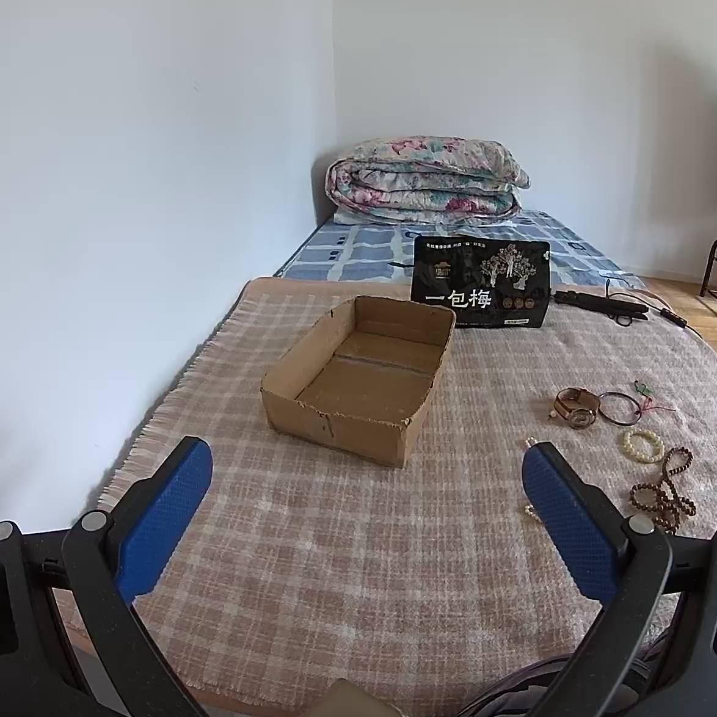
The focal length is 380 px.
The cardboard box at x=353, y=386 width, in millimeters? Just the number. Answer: 184
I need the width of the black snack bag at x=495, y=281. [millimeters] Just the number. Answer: 146
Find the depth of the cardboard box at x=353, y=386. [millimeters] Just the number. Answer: 483
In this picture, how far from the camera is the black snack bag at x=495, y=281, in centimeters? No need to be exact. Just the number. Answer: 59
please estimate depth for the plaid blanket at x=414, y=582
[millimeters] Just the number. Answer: 259
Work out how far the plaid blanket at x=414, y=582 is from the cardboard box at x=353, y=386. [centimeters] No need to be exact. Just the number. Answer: 27
